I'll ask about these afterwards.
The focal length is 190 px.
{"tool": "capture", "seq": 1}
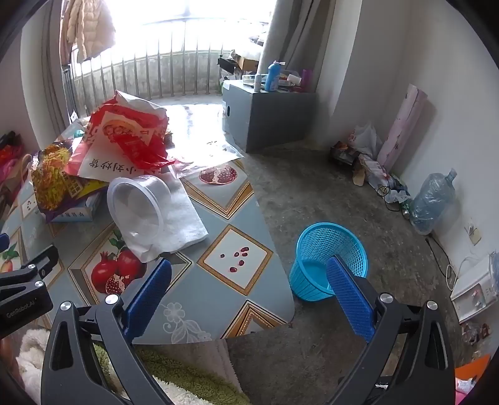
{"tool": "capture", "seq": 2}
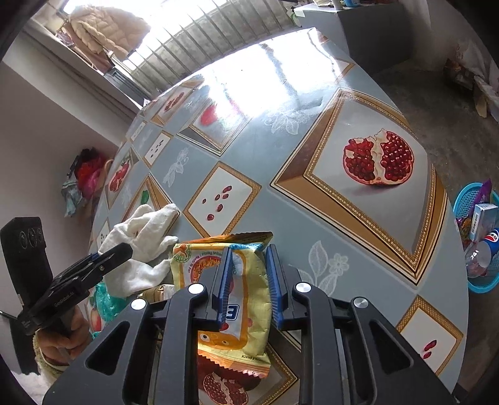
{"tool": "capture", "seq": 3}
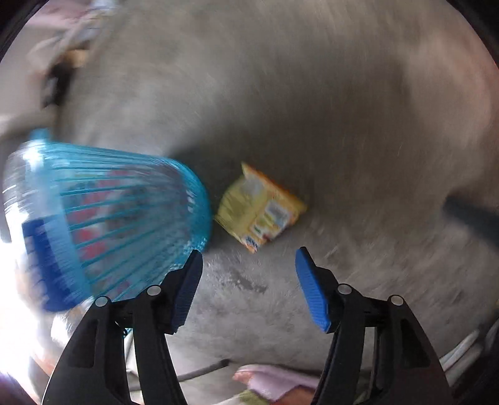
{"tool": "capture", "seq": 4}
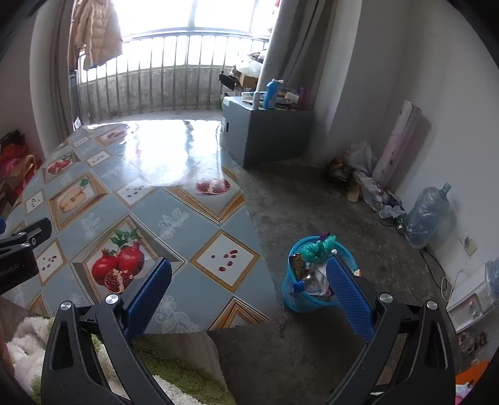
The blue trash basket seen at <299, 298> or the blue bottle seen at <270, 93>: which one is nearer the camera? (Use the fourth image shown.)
blue trash basket

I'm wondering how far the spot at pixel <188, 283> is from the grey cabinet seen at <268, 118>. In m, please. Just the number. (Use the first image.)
1.121

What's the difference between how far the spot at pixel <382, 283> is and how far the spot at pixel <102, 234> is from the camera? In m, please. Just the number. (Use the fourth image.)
0.508

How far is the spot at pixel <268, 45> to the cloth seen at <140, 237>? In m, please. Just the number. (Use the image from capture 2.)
0.392

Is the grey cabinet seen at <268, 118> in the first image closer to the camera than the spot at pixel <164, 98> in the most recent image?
Yep.

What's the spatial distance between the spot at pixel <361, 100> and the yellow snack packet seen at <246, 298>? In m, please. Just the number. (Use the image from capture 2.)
0.197

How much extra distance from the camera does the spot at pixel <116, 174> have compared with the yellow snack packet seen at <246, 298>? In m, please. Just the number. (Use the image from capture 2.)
0.273

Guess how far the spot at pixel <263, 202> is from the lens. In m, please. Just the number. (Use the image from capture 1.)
0.942

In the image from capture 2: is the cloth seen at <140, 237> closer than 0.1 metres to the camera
Nope.

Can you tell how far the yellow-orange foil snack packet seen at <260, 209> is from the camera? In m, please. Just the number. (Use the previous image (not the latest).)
0.233

